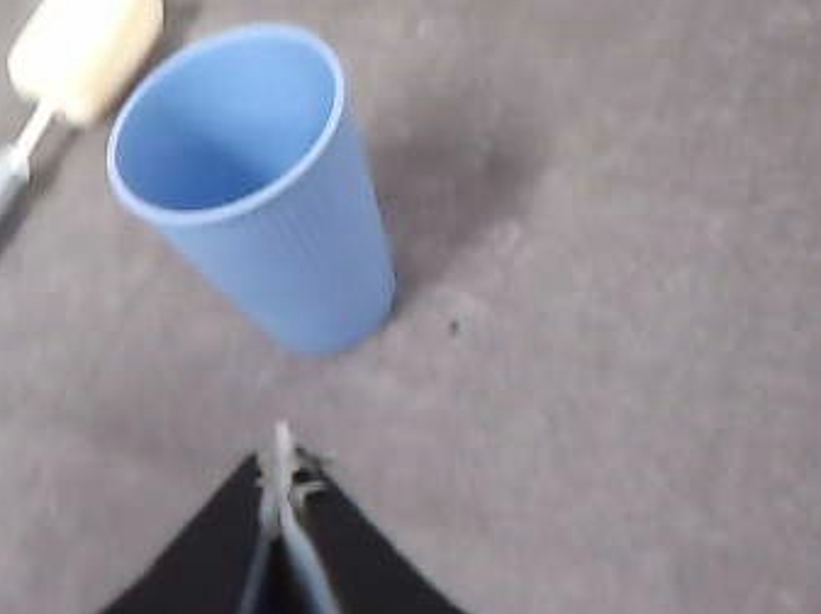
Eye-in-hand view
Operator check: the blue ribbed cup left or right of TCP? Confirmed: left.
Forward distance along the approach axis, fingertips to the blue ribbed cup? The blue ribbed cup is 28.1 cm ahead.
